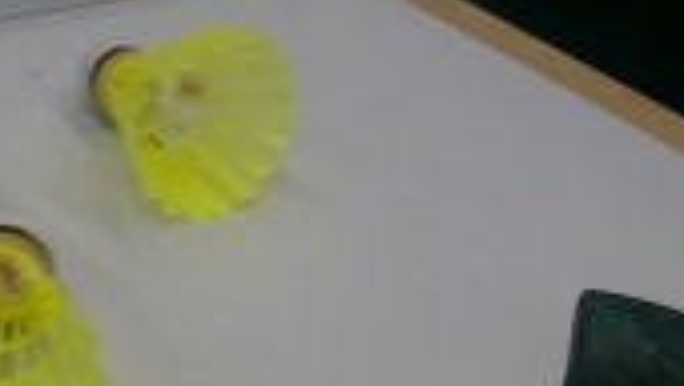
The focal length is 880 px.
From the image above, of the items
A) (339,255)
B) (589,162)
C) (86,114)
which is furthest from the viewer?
(589,162)

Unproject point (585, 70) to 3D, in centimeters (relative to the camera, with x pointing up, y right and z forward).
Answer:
(7.1, 14.1, 56.2)

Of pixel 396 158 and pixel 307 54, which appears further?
pixel 307 54

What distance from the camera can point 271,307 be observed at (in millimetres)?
270

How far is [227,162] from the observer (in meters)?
0.307

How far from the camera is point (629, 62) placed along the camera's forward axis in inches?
65.88

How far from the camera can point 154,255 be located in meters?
0.273

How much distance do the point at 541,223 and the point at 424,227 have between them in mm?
54

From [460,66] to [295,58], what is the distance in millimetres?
91

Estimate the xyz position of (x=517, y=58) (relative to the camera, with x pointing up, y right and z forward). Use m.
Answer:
(0.076, 0.097, 0.536)

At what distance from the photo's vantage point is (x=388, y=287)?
0.975 feet

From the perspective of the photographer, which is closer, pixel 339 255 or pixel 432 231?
pixel 339 255

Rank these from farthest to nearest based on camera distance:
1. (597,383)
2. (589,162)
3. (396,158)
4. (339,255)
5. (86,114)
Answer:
(589,162) > (396,158) > (86,114) > (339,255) > (597,383)

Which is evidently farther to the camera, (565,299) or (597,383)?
(565,299)

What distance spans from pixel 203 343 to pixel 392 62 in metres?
0.233

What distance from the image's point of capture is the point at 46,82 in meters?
0.339

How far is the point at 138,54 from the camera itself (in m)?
0.311

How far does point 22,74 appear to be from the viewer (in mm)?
339

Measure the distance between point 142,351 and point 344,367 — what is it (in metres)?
0.060

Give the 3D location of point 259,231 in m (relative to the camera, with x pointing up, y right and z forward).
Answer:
(-0.013, -0.029, 0.300)

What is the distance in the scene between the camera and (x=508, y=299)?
0.313m

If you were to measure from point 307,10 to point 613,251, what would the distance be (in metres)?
0.202

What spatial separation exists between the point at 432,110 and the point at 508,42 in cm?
16.1
